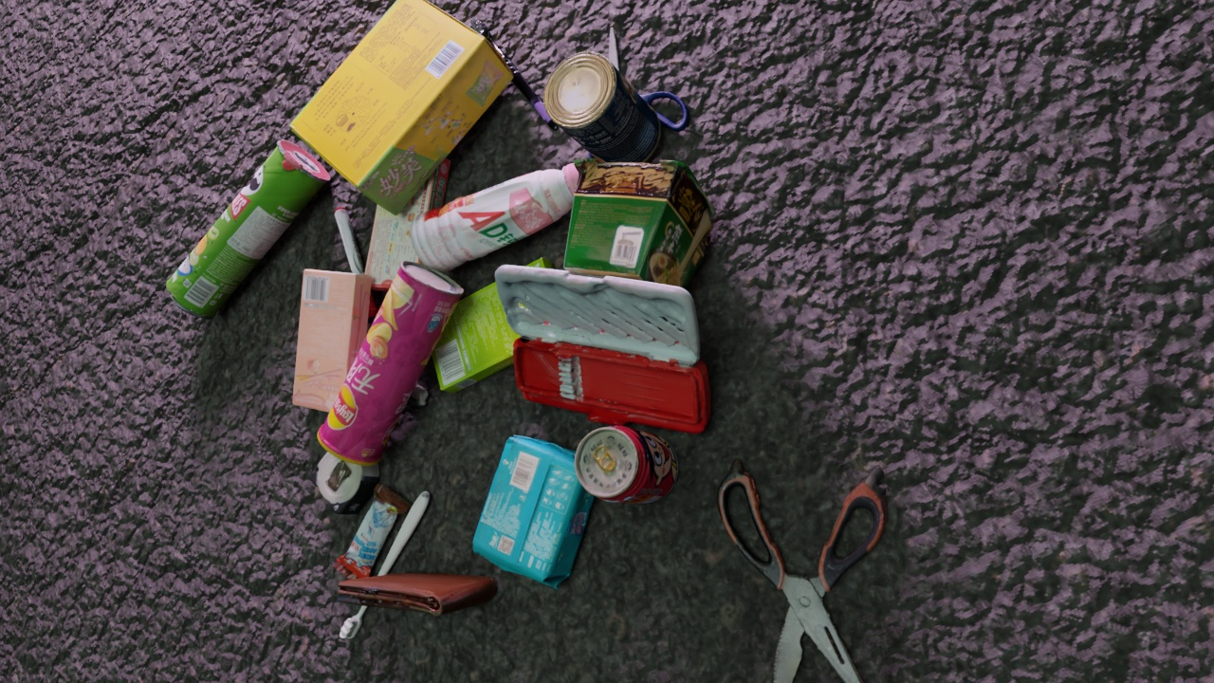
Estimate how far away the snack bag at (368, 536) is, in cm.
92.5
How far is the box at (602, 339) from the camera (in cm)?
79.5
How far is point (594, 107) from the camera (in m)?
0.791
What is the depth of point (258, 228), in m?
1.023
